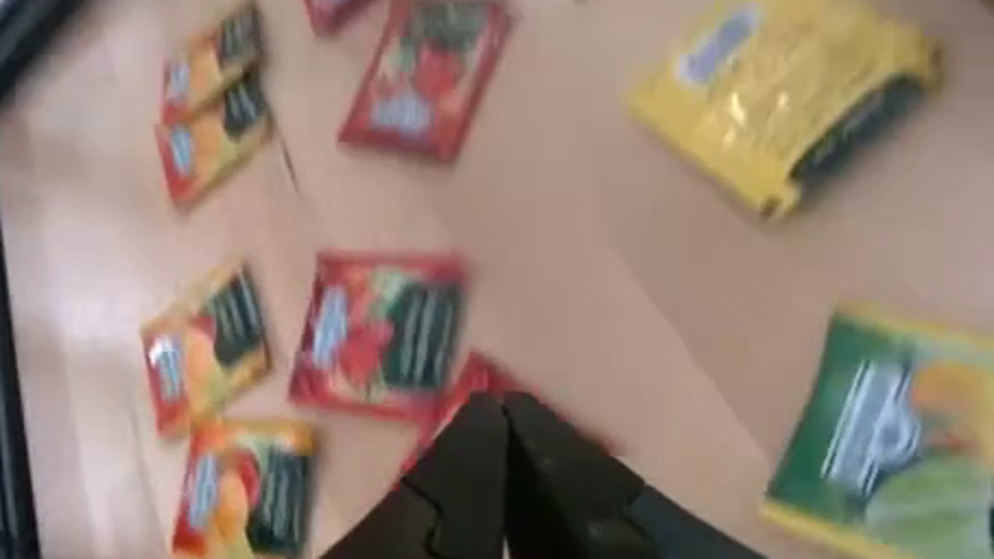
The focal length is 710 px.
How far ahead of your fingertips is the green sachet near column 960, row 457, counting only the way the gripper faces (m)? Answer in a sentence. The remaining forward travel before the fingers are even with the green sachet near column 960, row 457 is 0.05m.
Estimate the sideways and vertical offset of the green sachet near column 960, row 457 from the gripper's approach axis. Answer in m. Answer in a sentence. The alignment correction needed for the green sachet near column 960, row 457 in the tool frame is 0.12m to the right and 0.04m down.
